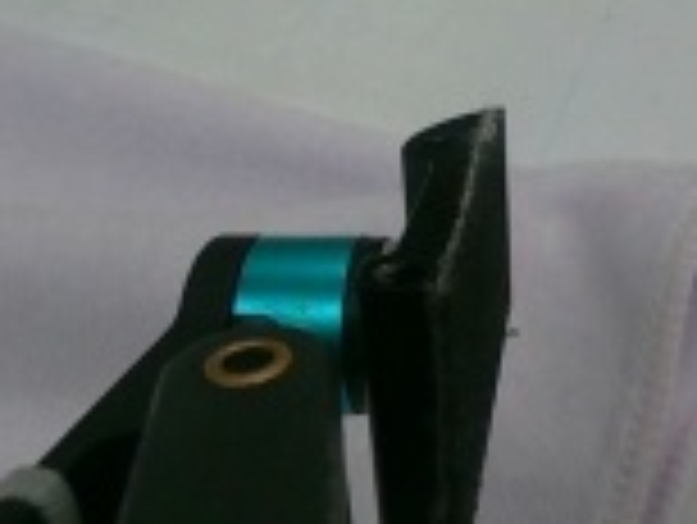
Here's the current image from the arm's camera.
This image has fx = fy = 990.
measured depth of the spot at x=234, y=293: 8 centimetres
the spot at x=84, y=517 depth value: 7 centimetres
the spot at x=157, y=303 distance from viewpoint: 21 centimetres
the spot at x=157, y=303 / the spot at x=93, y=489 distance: 13 centimetres
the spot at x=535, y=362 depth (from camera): 18 centimetres
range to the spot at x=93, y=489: 8 centimetres
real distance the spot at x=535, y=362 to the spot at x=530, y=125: 6 centimetres
